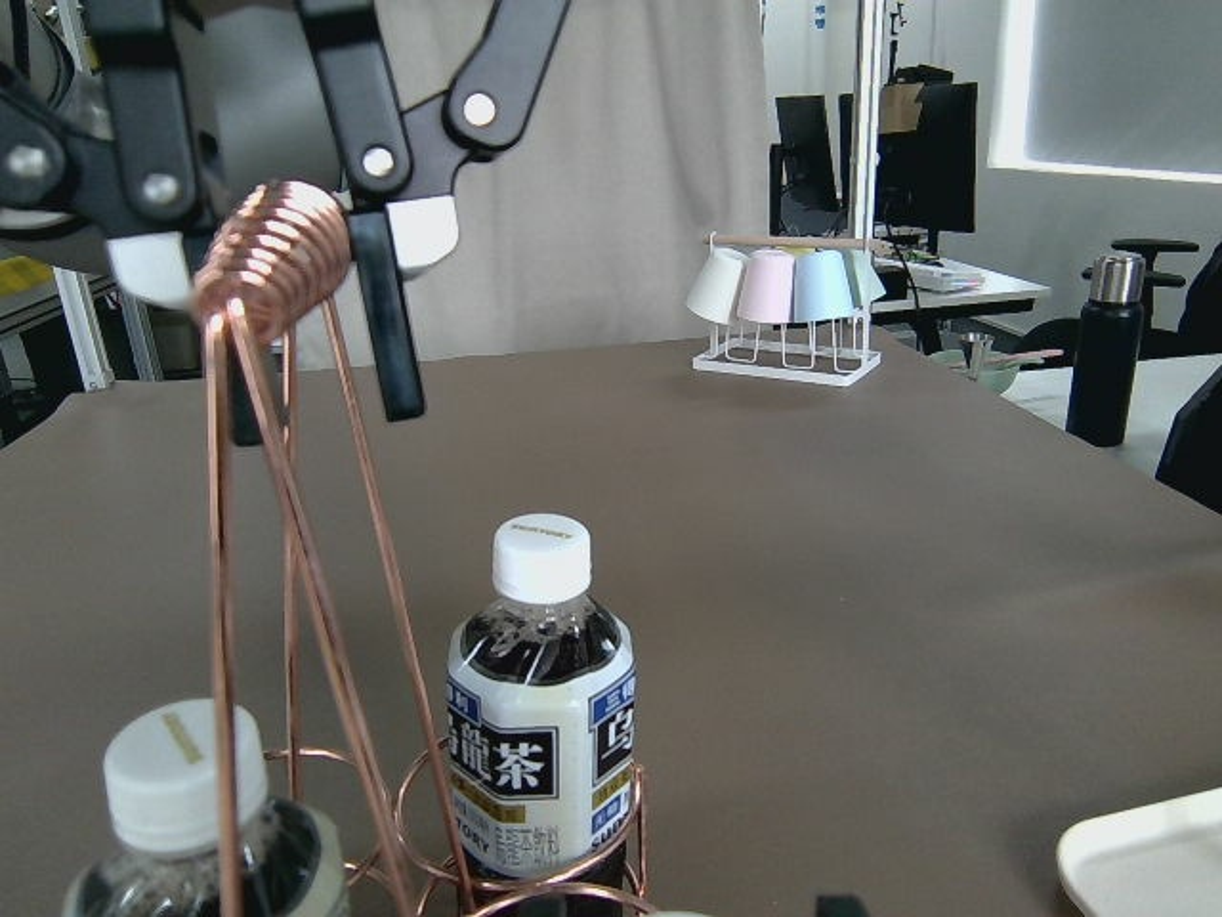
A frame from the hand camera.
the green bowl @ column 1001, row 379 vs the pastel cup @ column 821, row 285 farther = The green bowl.
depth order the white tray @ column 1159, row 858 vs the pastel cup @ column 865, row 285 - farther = The pastel cup.
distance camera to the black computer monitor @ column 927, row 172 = 81.7 inches.
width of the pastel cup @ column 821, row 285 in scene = 2.7 inches.
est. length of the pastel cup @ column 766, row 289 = 3.6 inches.
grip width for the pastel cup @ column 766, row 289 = 2.4 inches.
